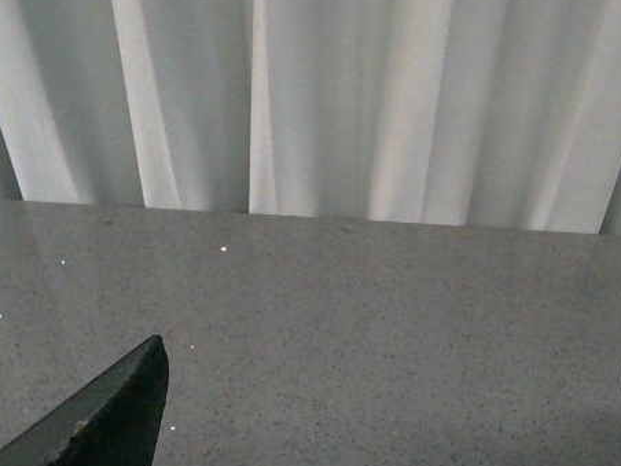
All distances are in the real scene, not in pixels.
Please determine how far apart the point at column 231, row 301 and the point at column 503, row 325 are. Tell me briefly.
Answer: Approximately 10.5in.
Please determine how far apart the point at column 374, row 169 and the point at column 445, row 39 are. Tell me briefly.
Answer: Approximately 7.1in.
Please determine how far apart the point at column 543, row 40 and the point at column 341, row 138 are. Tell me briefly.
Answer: Approximately 9.6in.
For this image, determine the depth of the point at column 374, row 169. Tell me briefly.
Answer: That's 26.3in.
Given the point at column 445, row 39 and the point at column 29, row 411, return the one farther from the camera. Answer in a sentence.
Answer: The point at column 445, row 39 is the more distant one.
